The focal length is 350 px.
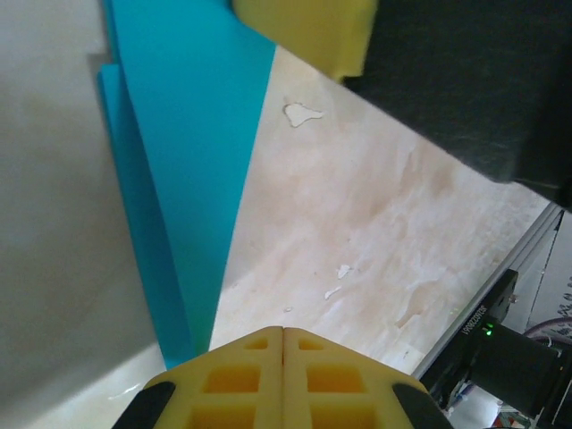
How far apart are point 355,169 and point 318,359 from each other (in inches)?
3.10

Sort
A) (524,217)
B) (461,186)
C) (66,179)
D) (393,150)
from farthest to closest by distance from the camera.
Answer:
(524,217)
(461,186)
(393,150)
(66,179)

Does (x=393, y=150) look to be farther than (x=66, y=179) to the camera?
Yes

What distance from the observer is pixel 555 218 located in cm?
48.7

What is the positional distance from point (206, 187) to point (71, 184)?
0.030m

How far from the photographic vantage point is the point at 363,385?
0.217 ft

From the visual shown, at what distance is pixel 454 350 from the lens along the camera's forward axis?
306mm

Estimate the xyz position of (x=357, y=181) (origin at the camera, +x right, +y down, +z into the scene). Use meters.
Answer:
(0.030, -0.014, 0.136)

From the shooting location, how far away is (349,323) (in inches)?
6.61

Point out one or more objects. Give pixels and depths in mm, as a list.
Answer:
- paper (189,134): 82 mm

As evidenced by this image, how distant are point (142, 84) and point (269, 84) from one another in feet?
0.115

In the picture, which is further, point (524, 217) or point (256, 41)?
point (524, 217)

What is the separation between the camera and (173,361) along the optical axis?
0.321 feet

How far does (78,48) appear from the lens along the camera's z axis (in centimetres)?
6.3

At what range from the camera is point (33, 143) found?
6.3 centimetres

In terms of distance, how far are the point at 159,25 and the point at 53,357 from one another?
0.246ft

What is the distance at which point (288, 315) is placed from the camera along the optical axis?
0.132 m

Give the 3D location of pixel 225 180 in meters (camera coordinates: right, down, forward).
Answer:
(-0.014, -0.010, 0.092)
